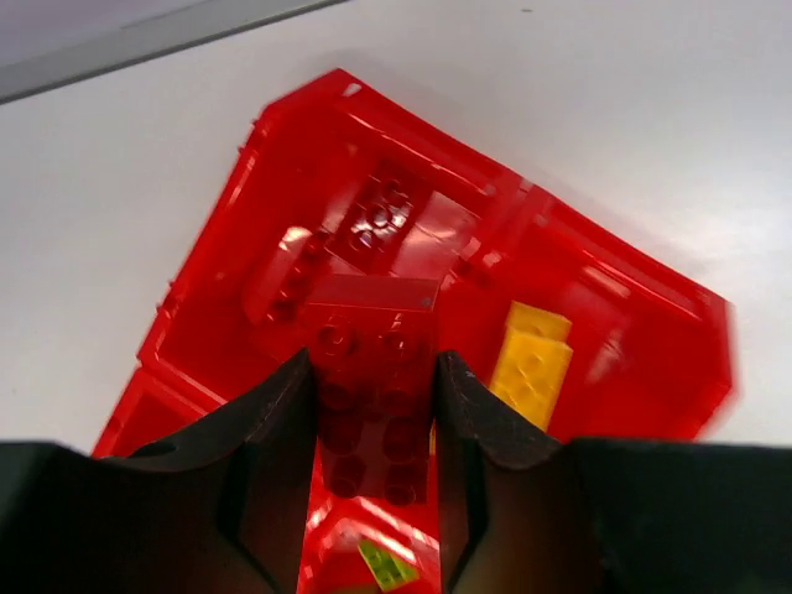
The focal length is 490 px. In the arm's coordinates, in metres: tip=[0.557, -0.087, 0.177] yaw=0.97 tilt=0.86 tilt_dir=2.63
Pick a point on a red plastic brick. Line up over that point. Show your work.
Red plastic brick: at (371, 433)
Where the gripper would land: (373, 359)
Offset right in the image: about 0.002 m
Offset up in the image: about -0.017 m
Image right, in the arm's axes = (cos(yaw), sin(yaw)) = (cos(0.97), sin(0.97)) = (0.565, 0.825)
Image up, in the arm's axes = (-sin(yaw), cos(yaw)) = (-0.825, 0.565)
Move = offset right * image right + offset up * image up = 0.002 * (0.565, 0.825) + (-0.017) * (-0.825, 0.565) = (0.015, -0.008) m
Goal = tip + move = (0.557, -0.087) + (0.015, -0.008) = (0.572, -0.095) m
Length of the move = sqrt(0.015^2 + (-0.008)^2) = 0.017 m
Lined up before moving (within 0.02 m)? 0.017 < 0.02, so yes
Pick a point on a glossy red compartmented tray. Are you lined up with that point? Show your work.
Glossy red compartmented tray: at (656, 334)
Where the gripper would land: (373, 359)
Offset right in the image: about 0.139 m
Offset up in the image: about -0.002 m
Image right, in the arm's axes = (cos(yaw), sin(yaw)) = (cos(0.97), sin(0.97)) = (0.565, 0.825)
Image up, in the arm's axes = (-sin(yaw), cos(yaw)) = (-0.825, 0.565)
Move = offset right * image right + offset up * image up = 0.139 * (0.565, 0.825) + (-0.002) * (-0.825, 0.565) = (0.080, 0.114) m
Goal = tip + move = (0.557, -0.087) + (0.080, 0.114) = (0.637, 0.027) m
Length of the move = sqrt(0.080^2 + 0.114^2) = 0.139 m
Lined up (within 0.02 m)? 0.139 >= 0.02, so no
